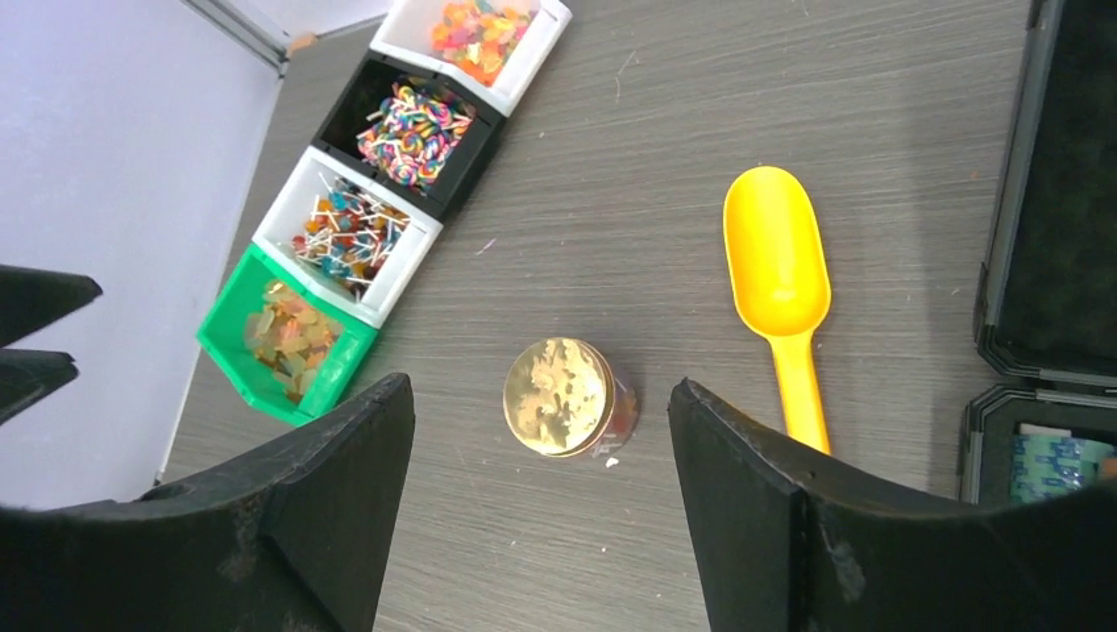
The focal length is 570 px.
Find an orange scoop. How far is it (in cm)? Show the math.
Location: (780, 282)
Endpoints: (742, 319), (830, 303)
Size in the image = √((830 - 742)² + (319 - 303)²) = 89 px
Physical size ≈ 5.4 cm
Distance from the camera = focal length × physical size / size in the image = 570 × 5.4 / 89 = 34.6 cm
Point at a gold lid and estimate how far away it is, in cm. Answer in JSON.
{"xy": [560, 396], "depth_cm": 39.5}
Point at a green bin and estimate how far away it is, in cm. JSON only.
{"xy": [289, 336], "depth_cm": 62.2}
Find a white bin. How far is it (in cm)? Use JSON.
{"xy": [349, 235], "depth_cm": 61.2}
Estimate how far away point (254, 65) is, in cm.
86.1
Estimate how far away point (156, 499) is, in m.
0.073
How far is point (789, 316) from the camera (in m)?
0.360
